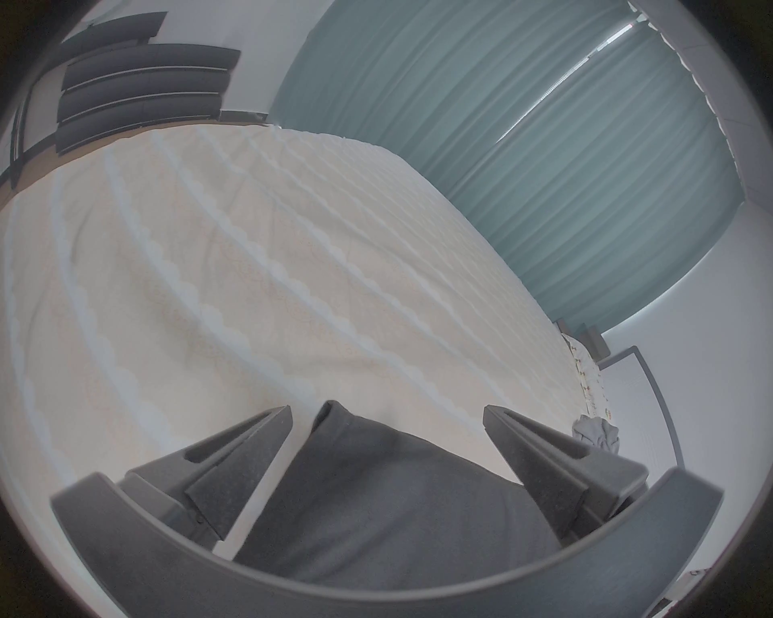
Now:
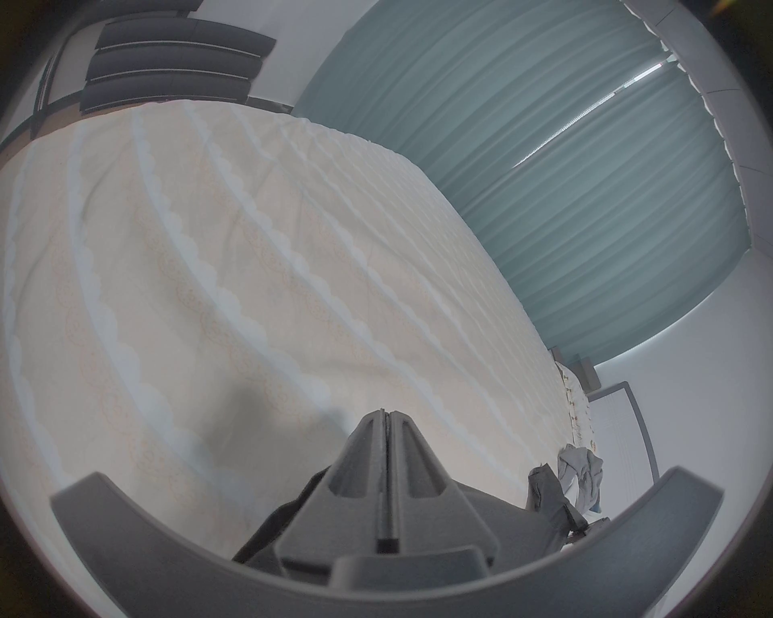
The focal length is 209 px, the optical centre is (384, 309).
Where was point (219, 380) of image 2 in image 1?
[209, 389]
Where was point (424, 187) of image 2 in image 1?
[406, 175]
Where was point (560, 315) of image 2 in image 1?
[562, 286]
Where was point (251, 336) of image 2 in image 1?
[235, 345]
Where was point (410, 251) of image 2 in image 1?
[392, 241]
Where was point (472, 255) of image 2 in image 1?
[462, 236]
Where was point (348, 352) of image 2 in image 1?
[331, 349]
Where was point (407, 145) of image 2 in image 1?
[386, 135]
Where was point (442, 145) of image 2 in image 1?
[421, 130]
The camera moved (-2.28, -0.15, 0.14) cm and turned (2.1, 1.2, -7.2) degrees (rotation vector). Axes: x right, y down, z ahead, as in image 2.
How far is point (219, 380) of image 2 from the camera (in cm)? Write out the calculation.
Same point in image 1: (209, 389)
Lens distortion: too large to triangulate
Depth: about 9.6 cm
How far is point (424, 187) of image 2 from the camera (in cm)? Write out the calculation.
Same point in image 1: (406, 175)
Lens distortion: too large to triangulate
Depth: about 75.1 cm
